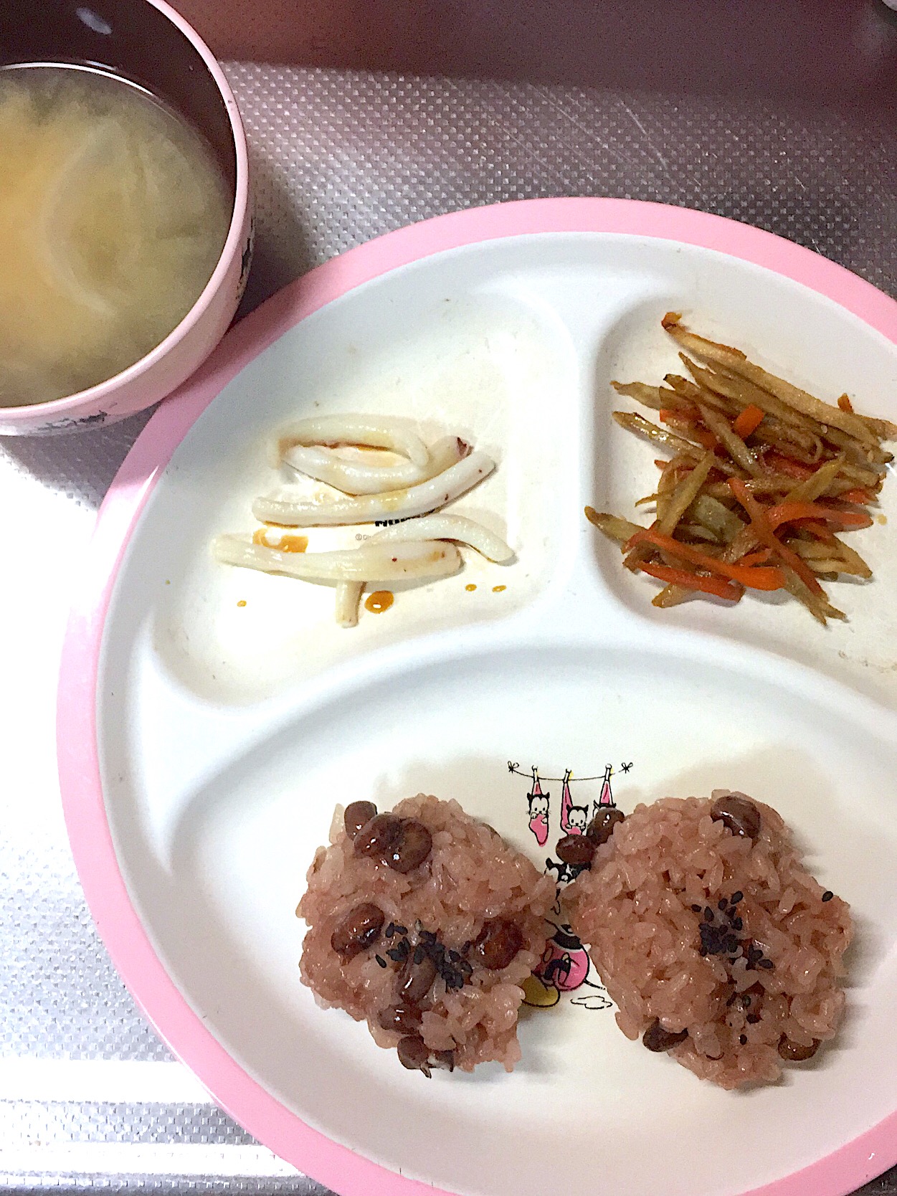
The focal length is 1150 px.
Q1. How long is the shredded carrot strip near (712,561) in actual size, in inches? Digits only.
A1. 1.3

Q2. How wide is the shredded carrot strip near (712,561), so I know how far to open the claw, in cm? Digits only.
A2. 0.3

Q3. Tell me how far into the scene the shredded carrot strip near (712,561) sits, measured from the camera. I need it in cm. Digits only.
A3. 23.7

